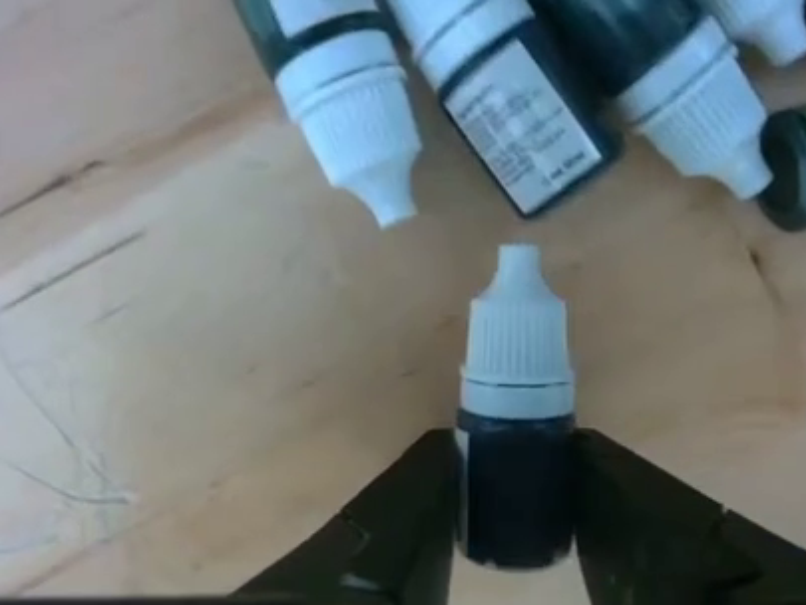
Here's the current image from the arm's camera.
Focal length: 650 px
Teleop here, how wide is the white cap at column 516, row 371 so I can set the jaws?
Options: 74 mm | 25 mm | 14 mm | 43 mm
14 mm
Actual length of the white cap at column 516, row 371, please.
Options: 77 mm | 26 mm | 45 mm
26 mm
